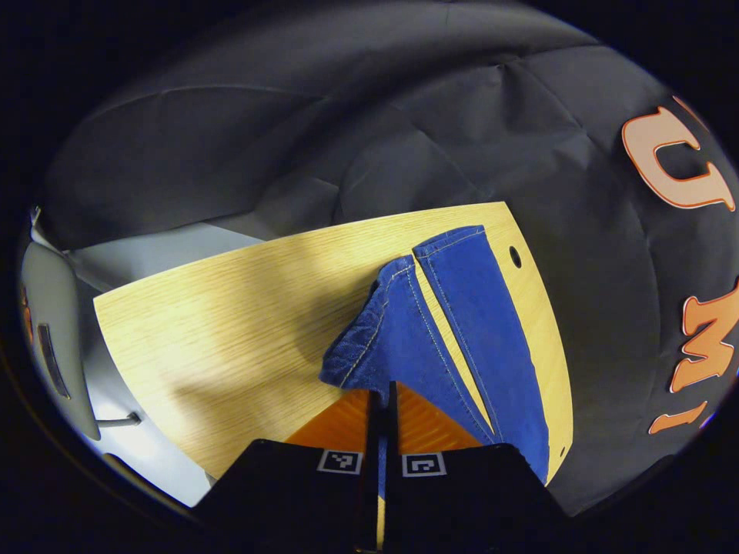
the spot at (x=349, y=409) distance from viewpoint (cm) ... 10.7
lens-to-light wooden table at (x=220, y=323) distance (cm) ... 15.2
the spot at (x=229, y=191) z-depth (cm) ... 63.0
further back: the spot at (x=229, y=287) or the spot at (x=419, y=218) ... spot at (x=419, y=218)
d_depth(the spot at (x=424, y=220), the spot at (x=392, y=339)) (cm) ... 10.1
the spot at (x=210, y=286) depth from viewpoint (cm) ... 15.5
